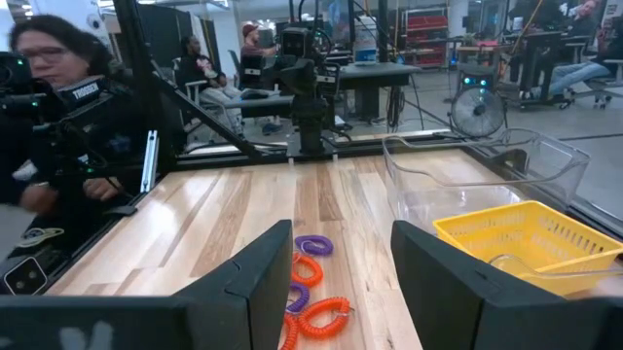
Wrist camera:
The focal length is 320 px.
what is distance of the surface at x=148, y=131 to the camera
74.2 cm
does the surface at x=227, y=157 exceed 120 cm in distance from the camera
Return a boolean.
False
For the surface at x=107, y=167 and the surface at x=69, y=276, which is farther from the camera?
The surface at x=107, y=167
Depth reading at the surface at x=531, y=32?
368.3 cm
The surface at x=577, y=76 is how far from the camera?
375.3 cm
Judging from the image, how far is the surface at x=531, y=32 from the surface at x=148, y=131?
447.1 cm
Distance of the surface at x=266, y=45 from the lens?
59.3 cm
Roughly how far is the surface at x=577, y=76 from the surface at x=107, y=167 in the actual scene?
488.9 cm
